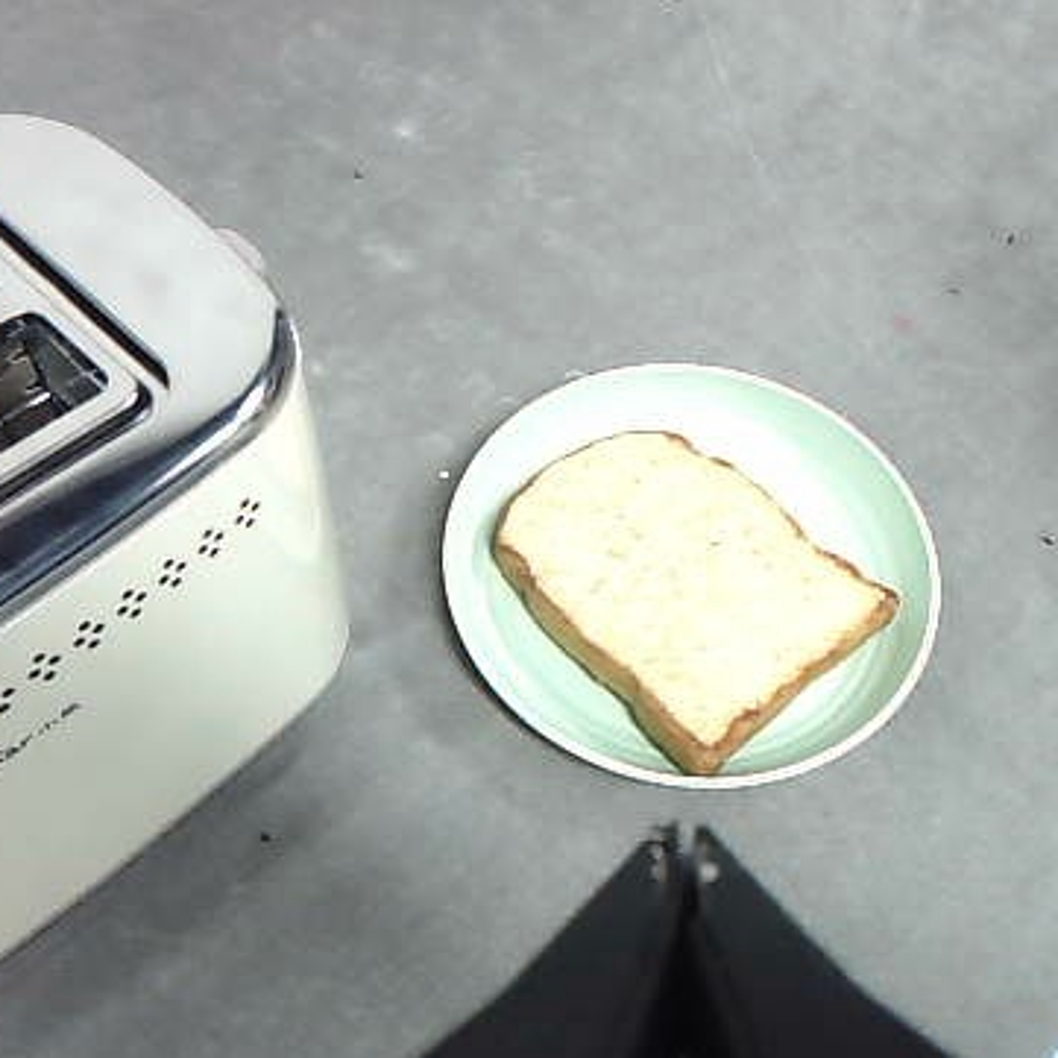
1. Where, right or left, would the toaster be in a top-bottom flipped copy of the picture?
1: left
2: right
1
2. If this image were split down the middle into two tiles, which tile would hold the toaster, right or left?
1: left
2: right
1
